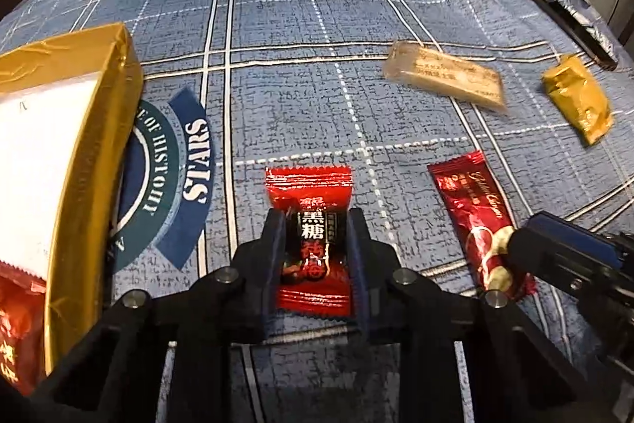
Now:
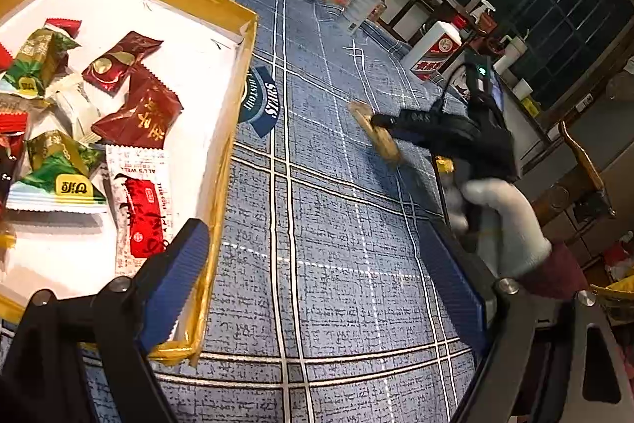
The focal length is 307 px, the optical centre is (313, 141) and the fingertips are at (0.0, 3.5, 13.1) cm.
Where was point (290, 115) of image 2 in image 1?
[237, 175]
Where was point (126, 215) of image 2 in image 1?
out of view
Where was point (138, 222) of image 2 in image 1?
out of view
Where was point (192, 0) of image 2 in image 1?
[53, 62]
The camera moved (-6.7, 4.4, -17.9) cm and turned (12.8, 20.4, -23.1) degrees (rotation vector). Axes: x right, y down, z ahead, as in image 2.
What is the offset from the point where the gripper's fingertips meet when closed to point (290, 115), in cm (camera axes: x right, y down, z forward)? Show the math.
In image 1: (237, 175)
Lens distortion: small
With the camera's turn undone = (237, 175) rotated by (-12.8, -20.4, 23.1) degrees = (74, 193)
Parallax in x = 74 - 290 = -216 px
Pixels from centre = 74 - 313 = -239 px
Depth = (focal length · move right - pixels from centre · move ahead) / parallax = (307 · (-6.7) - (-239) · (-17.9)) / (-216) = (-2056.9 - 4278.1) / (-216) = -6335 / (-216) = 29.3 cm
Right of the camera = (x - centre x) · depth / focal length = (290 - 313) · 29.3 / 307 = -2.2 cm
Down from the camera = (y - centre y) · depth / focal length = (115 - 141) · 29.3 / 307 = -2.5 cm
Offset = (right, down, depth) - fingertips = (-2.2, -2.5, 29.3) - (0.0, 3.5, 13.1) = (-2.2, -6.0, 16.2) cm
Between the fingers? no
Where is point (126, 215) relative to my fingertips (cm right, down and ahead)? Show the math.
In image 1: out of view, so can't triangulate
Estimated depth ≈ 12.6 cm
Right of the camera ≈ -9.1 cm
Down from the camera ≈ 3.6 cm
Offset = (right, down, depth) - fingertips = (-9.1, 3.6, 12.6) - (0.0, 3.5, 13.1) = (-9.1, 0.1, -0.5) cm
Between the fingers? no
